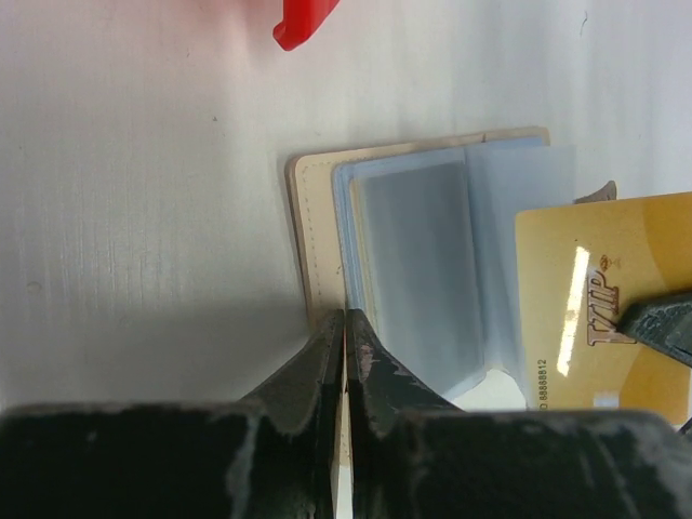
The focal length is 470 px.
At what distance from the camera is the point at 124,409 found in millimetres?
33

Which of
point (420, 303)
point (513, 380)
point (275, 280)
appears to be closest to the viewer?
point (275, 280)

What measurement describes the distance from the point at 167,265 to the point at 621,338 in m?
0.144

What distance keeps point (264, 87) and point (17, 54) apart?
59 mm

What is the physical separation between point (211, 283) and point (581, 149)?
0.231 metres

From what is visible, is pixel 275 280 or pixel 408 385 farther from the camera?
pixel 275 280

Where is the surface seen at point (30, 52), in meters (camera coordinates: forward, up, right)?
(0.100, 0.044, -0.068)

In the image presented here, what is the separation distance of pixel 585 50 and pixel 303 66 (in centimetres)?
20.4

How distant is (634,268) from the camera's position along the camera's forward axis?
0.476ft

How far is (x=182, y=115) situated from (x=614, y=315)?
0.145m

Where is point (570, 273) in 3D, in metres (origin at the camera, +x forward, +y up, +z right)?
(0.151, -0.004, 0.073)

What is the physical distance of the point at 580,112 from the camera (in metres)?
0.264

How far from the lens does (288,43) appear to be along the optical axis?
0.110 metres

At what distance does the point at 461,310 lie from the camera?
18.6 centimetres

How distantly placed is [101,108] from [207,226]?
0.122 ft

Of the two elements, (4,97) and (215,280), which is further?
(215,280)

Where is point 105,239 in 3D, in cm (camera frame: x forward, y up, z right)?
(11.0, 0.5, -5.7)

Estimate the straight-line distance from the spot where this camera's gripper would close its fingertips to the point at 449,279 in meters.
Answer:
0.053

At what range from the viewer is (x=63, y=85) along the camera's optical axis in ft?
0.340

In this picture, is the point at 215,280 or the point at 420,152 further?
the point at 420,152

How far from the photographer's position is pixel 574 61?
258 mm

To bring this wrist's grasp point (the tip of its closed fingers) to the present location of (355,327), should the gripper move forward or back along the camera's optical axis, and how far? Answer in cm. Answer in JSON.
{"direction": "back", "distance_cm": 2.7}

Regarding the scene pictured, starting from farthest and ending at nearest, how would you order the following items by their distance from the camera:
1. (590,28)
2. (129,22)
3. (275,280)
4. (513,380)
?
(590,28) → (513,380) → (275,280) → (129,22)

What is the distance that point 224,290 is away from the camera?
5.11 inches

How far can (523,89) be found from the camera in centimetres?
22.5

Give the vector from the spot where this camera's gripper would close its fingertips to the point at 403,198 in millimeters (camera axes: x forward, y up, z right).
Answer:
(15, 40, 21)

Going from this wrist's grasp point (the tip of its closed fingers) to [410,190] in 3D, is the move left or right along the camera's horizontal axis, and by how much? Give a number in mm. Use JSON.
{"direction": "right", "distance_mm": 23}
